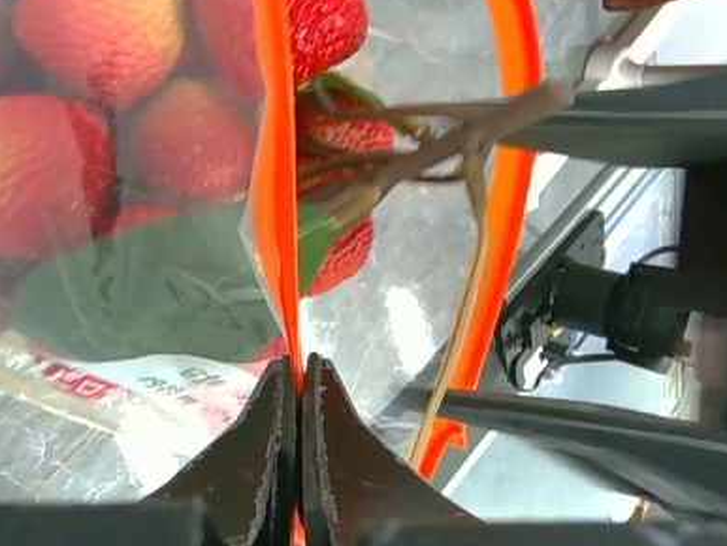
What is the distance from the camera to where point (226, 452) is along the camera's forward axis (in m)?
0.10

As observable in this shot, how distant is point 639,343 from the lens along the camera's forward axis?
0.64m

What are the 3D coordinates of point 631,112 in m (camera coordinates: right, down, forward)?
(0.056, -0.034, 0.159)

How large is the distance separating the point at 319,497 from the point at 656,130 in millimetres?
120

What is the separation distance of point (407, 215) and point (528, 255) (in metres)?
0.20

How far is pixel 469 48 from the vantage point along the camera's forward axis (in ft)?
1.76

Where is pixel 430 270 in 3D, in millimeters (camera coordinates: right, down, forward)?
(49, -2, 561)

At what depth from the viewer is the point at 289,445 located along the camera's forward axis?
0.10 metres

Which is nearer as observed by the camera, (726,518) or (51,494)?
(726,518)

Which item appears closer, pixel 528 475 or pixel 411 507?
pixel 411 507

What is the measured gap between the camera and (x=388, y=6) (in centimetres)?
46.2

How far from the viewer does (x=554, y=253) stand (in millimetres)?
704

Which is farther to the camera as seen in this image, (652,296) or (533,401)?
(652,296)

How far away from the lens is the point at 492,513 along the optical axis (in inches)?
29.29

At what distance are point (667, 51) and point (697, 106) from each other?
2.495 ft

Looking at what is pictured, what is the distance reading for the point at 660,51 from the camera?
0.84 meters

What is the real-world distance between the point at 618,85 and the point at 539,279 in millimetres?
187

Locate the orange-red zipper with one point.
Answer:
(274, 112)
